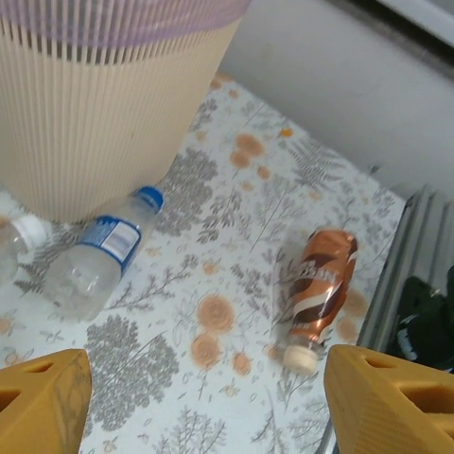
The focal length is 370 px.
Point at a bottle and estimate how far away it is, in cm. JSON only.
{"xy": [83, 276], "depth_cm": 31.1}
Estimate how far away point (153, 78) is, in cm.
26.9
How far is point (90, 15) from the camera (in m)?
0.206
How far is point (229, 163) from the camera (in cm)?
52.4
